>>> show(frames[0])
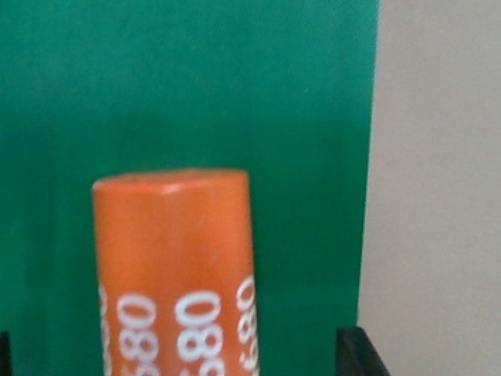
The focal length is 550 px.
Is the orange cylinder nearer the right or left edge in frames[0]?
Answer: left
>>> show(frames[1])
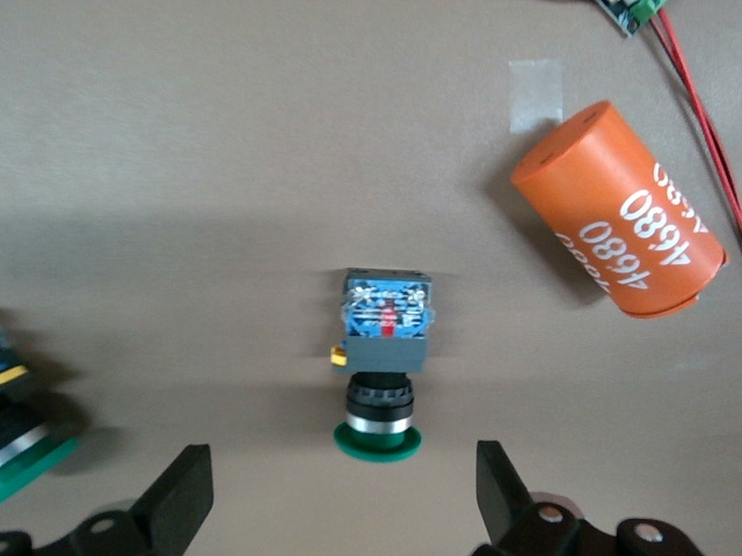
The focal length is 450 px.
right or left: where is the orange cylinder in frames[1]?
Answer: right
